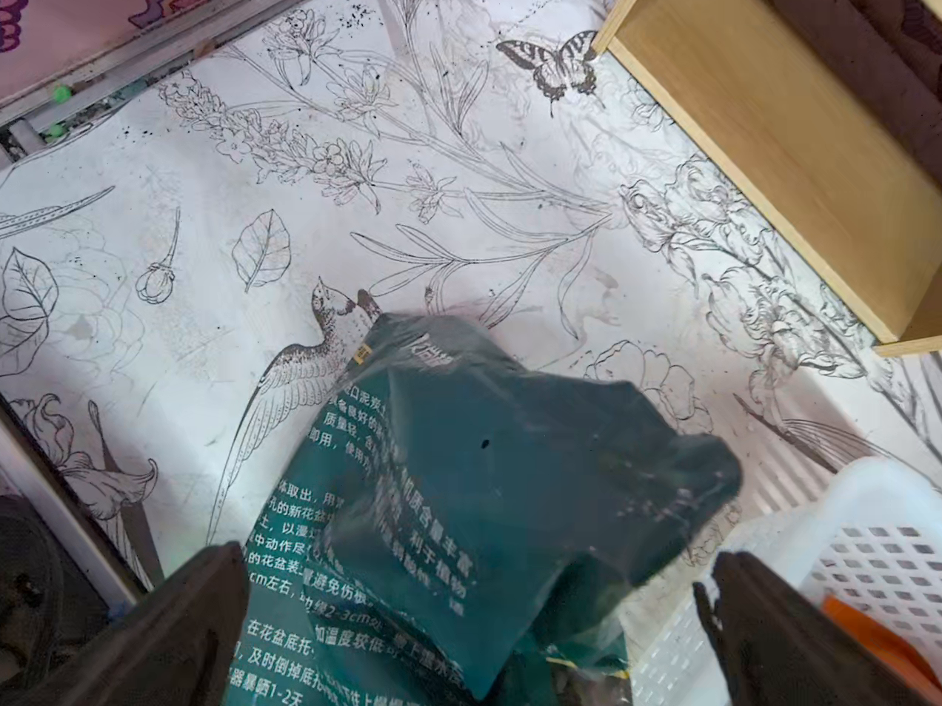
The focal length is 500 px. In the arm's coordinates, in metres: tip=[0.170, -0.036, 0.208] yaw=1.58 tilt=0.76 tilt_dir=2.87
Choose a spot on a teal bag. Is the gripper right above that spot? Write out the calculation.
Teal bag: pixel (490, 493)
Going straight down, the gripper lands at: (456, 549)
Offset right in the picture ≈ 0.007 m
Offset up in the picture ≈ 0.012 m
Picture right, in the arm's axes = (cos(yaw), sin(yaw)) = (cos(1.58), sin(1.58)) = (-0.009, 1.000)
Picture up, in the arm's axes = (-sin(yaw), cos(yaw)) = (-1.000, -0.009)
Move = offset right × picture right + offset up × picture up = 0.007 × (-0.009, 1.000) + 0.012 × (-1.000, -0.009) = (-0.012, 0.007) m
New position = tip + move = (0.170, -0.036) + (-0.012, 0.007) = (0.158, -0.029) m
Length of the move = √((-0.012)² + 0.007²) = 0.014 m
Lined up (within 0.02 m)? 0.014 < 0.02, so yes
